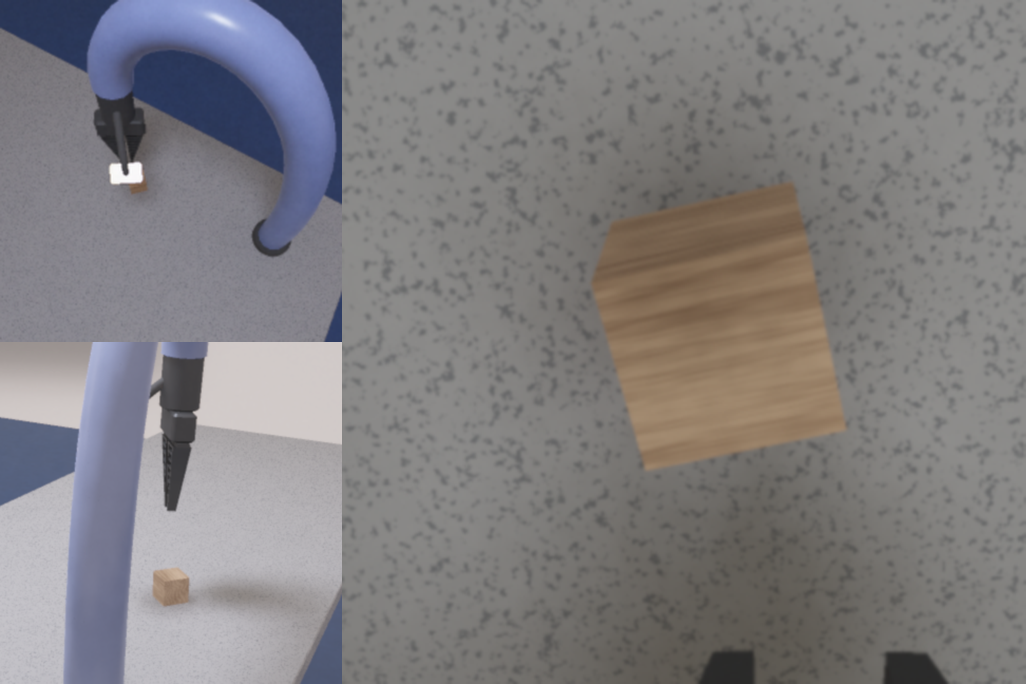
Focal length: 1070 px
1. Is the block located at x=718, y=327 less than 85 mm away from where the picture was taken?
No.
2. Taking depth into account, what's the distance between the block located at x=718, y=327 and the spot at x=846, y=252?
Roughly 52 mm.
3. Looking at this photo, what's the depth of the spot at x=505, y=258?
Roughly 253 mm.
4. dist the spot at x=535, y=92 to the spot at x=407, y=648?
Roughly 157 mm.
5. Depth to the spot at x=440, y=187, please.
Roughly 247 mm.
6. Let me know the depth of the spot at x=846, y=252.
Roughly 250 mm.
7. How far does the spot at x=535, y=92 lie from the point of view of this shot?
Roughly 238 mm.
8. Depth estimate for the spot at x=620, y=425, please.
Roughly 269 mm.
